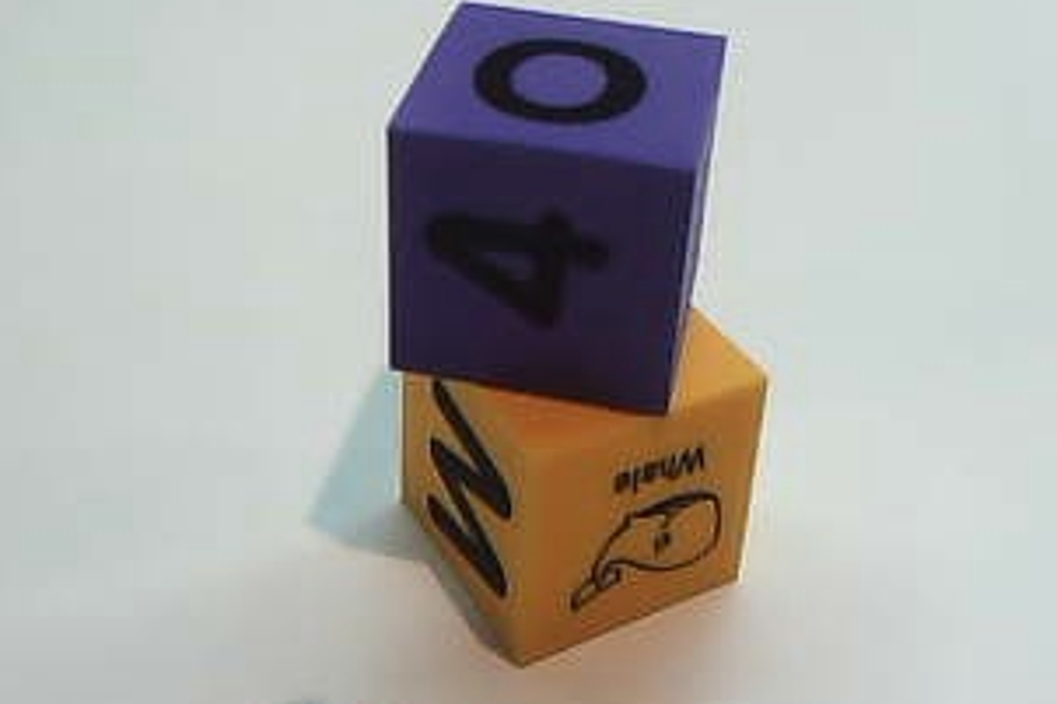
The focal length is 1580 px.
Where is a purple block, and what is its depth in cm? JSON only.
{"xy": [551, 138], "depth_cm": 25.8}
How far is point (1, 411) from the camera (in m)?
0.35
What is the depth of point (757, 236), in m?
0.42
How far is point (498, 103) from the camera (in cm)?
26.7
